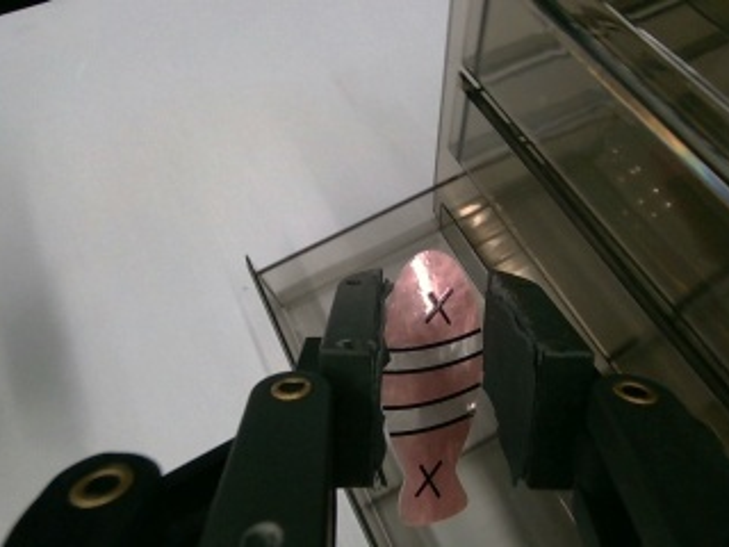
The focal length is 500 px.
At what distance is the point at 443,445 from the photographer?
87mm

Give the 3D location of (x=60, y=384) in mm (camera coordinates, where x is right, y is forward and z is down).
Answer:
(-104, 174, 38)

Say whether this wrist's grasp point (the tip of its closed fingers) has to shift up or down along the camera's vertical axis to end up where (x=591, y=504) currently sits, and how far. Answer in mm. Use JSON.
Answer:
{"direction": "down", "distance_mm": 24}

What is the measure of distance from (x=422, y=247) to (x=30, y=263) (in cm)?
15.2

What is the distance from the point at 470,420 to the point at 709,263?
0.166 feet

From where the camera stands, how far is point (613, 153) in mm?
95

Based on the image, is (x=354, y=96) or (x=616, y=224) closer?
(x=616, y=224)

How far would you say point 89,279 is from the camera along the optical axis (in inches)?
7.55

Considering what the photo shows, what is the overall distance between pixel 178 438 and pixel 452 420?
0.11m

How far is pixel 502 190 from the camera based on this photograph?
14.0 cm

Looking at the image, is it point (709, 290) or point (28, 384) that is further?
point (28, 384)

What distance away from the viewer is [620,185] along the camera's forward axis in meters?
0.10

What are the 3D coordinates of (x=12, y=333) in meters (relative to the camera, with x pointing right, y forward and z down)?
(-0.127, 0.184, 0.022)

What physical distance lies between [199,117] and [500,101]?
152mm

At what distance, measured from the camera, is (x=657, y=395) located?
65 millimetres

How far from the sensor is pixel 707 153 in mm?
74

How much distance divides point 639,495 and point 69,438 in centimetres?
17.2

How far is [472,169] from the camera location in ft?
0.49

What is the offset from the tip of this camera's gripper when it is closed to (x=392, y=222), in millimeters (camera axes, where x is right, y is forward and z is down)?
(-3, 63, -25)

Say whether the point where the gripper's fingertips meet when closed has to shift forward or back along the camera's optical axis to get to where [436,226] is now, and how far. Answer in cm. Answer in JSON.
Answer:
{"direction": "forward", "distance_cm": 7.3}

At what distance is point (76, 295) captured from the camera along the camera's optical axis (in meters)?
0.19

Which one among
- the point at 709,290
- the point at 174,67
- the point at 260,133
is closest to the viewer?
the point at 709,290

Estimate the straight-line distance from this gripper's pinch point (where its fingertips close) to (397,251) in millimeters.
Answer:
72

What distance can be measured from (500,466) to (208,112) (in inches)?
7.45

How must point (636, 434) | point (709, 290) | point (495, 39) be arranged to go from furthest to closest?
point (495, 39) > point (709, 290) > point (636, 434)

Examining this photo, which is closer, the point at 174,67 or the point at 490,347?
the point at 490,347

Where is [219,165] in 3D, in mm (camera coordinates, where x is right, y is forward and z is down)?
(-61, 212, -46)
